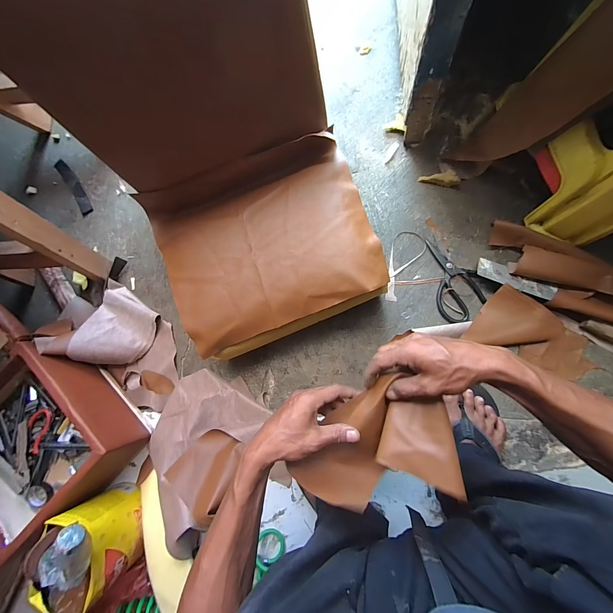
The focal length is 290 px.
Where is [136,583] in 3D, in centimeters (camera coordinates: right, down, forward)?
(-32.2, 52.4, 55.1)

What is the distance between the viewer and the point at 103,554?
1.561 feet

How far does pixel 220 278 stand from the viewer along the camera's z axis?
1.707 ft

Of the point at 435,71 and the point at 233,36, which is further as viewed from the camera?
the point at 435,71

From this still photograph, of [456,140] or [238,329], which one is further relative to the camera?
[456,140]

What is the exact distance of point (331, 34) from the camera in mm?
689

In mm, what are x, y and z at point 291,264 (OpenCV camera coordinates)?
(-26, -74, 508)

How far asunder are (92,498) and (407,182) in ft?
2.927

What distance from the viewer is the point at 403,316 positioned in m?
0.607

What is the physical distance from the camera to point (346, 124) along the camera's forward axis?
669mm

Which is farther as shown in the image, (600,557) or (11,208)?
(11,208)

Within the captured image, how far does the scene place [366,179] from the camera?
0.651 meters

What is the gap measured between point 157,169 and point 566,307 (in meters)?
0.768

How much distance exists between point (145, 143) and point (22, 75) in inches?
5.53

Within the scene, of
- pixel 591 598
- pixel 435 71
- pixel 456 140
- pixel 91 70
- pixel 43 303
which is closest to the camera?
pixel 591 598

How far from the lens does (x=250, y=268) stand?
20.27 inches

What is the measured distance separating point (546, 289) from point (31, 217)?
959 mm

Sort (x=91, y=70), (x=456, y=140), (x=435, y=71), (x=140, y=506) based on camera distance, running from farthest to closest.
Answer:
(x=456, y=140), (x=140, y=506), (x=435, y=71), (x=91, y=70)

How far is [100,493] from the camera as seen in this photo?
22.52 inches

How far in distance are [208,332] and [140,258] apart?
0.327 metres

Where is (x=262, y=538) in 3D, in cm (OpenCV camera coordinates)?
(-8.6, 45.8, 57.4)

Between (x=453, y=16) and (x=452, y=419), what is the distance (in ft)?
2.036

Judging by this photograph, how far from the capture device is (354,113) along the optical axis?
2.190 ft
